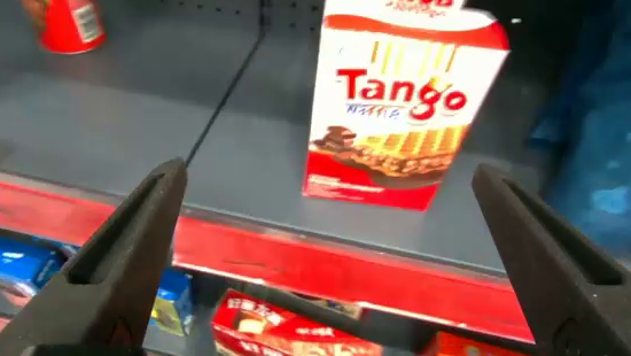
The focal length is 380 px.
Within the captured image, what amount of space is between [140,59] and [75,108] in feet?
0.33

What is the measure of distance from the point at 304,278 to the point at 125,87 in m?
0.27

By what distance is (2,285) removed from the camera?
1.840 ft

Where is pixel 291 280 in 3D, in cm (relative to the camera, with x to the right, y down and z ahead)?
(-1.8, 8.0, 29.1)

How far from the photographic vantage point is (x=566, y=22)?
1.472 feet

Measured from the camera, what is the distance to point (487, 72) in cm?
21.6

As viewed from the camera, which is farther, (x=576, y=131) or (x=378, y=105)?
(x=576, y=131)

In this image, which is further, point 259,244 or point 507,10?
point 507,10

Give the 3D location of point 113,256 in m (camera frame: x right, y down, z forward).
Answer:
(-0.045, 0.018, 0.082)

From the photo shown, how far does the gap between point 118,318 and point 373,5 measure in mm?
219

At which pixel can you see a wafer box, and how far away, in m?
[404,103], 0.236 m

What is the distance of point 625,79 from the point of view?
0.886 feet

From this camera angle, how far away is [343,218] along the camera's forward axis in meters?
0.30

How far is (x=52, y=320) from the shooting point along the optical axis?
2.55 inches

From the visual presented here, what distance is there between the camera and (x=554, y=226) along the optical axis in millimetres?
93

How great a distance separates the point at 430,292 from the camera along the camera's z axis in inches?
10.92

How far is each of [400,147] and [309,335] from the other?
38.0 centimetres
